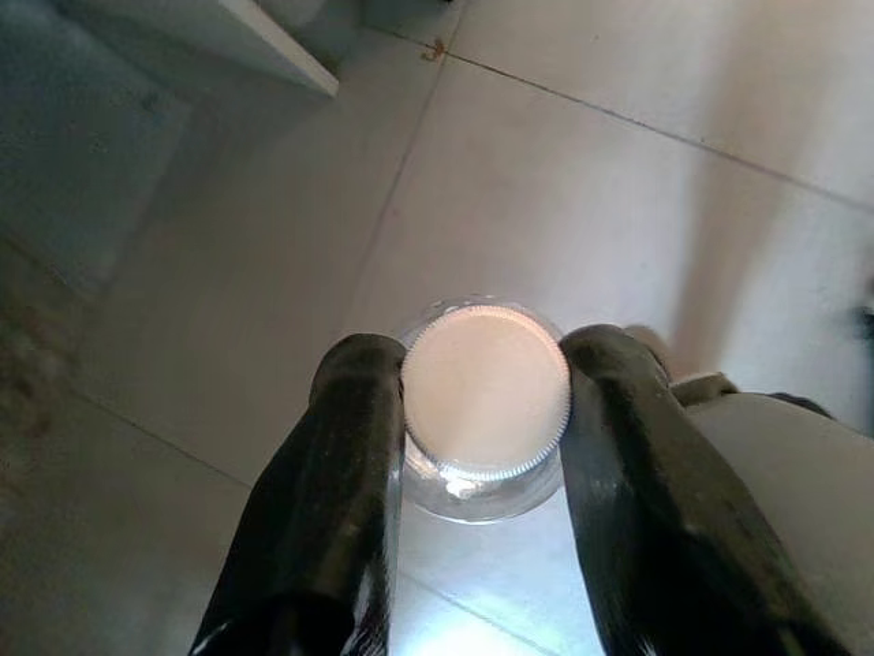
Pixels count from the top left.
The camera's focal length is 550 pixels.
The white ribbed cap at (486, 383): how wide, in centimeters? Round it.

around 3 cm

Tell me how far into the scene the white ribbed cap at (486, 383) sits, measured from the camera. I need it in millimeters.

around 89 mm

